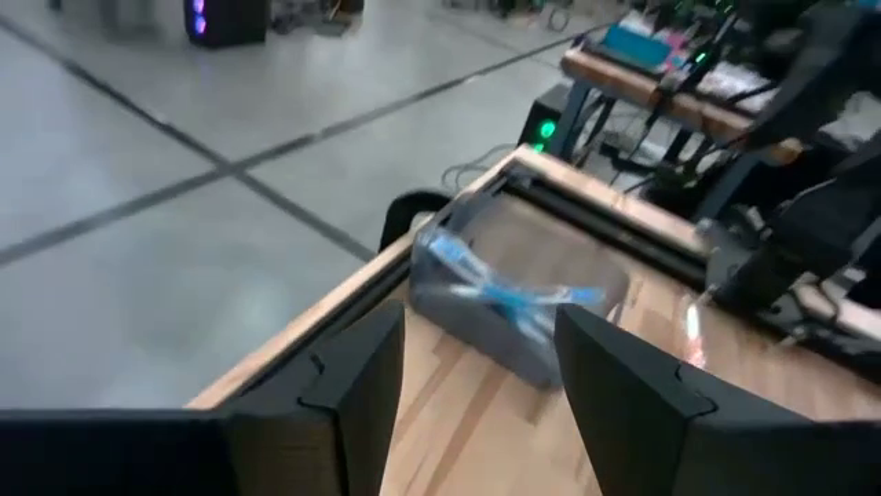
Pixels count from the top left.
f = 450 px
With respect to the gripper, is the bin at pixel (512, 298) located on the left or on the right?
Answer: right
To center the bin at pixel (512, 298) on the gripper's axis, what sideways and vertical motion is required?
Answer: 5.8cm right / 14.0cm down
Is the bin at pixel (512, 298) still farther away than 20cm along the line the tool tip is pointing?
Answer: yep
